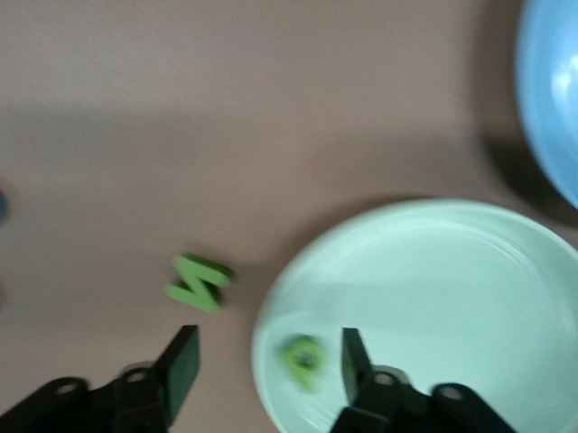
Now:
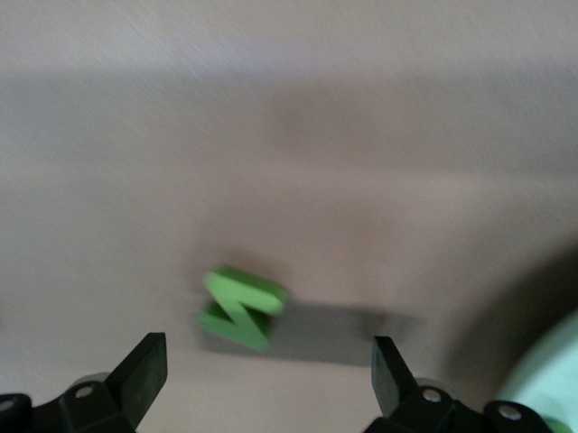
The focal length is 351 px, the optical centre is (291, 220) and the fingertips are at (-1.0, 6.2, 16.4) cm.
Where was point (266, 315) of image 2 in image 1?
[216, 286]
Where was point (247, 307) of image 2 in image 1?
[204, 281]
